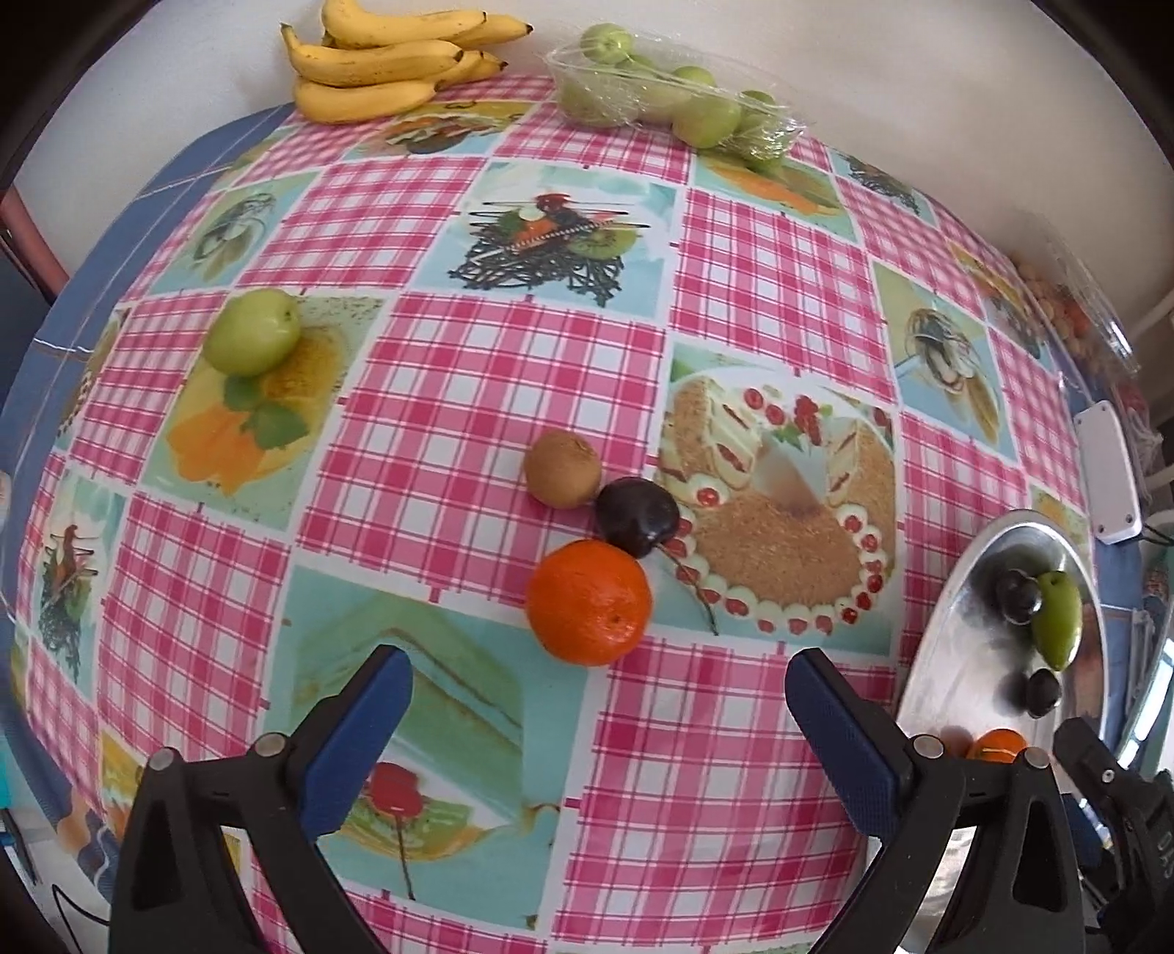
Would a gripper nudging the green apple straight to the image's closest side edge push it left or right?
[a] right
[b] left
[b] left
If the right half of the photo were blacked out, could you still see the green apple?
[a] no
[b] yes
[b] yes
